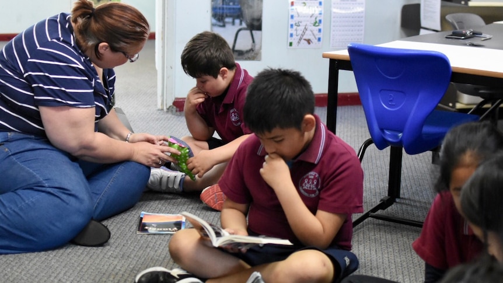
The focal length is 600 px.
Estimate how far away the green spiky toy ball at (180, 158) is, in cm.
219.1
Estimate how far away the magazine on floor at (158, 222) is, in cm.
209.0
